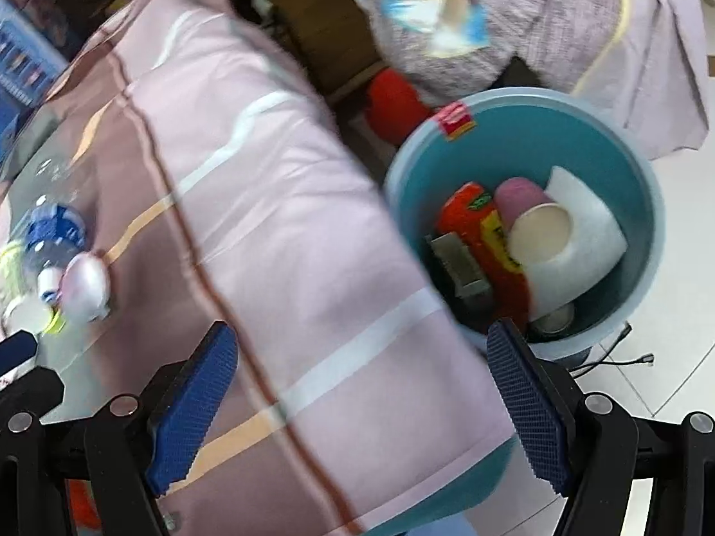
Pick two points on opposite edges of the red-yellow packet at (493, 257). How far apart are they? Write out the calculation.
True size ≈ 14.7 cm
Edges: (452, 195), (528, 309)
Size in the image = √((528 - 452)² + (309 - 195)²) = 137 px
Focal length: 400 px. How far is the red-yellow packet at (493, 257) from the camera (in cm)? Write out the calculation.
Depth = focal length · true size / size in the image = 400 · 14.7 / 137 = 42.9 cm
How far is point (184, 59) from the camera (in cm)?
34.1
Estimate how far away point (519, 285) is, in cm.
39.0
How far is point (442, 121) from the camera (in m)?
0.34
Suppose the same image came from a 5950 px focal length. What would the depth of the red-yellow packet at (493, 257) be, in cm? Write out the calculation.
Depth = focal length · true size / size in the image = 5950 · 14.7 / 137 = 638.4 cm
